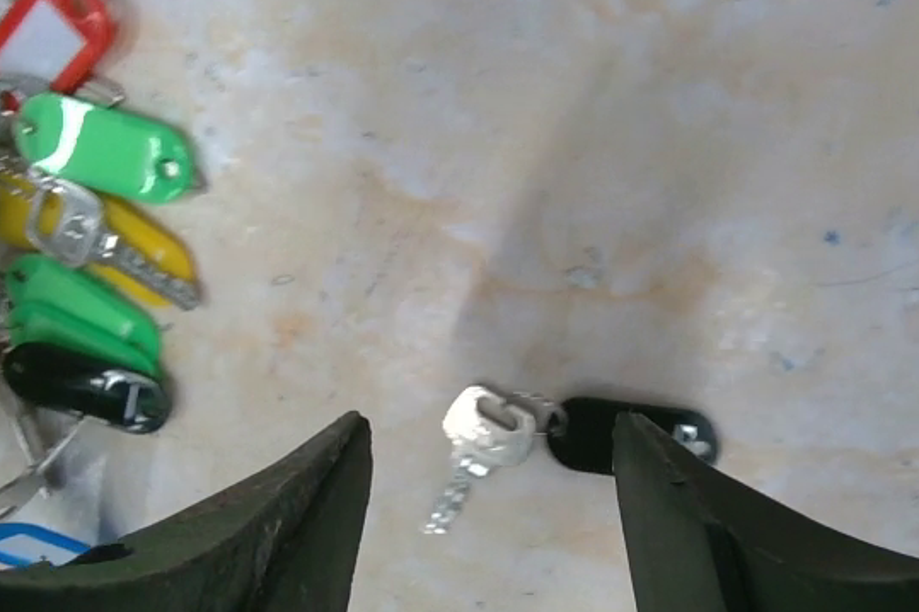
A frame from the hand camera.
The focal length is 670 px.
Question: If the silver key at (x=488, y=430) were picked up and set down at the red tag, which way would it have moved across the image: left or right?
Answer: left

Question: Without touching the camera, which way should the dark key at (x=57, y=379) be moved sideways so that it's centred horizontally in the frame?
Answer: right

Question: To place the metal key at (x=82, y=239) at the silver key at (x=488, y=430), which direction across the image would it travel, left or right?
Answer: right

Question: With respect to the image's vertical axis, is the metal key at (x=82, y=239) displaced down or up from the red tag?
Answer: down

Question: Which way in the image, up or down, should the robot move the silver key at (x=488, y=430) to put it at the metal key at (x=82, y=239)?
Answer: up

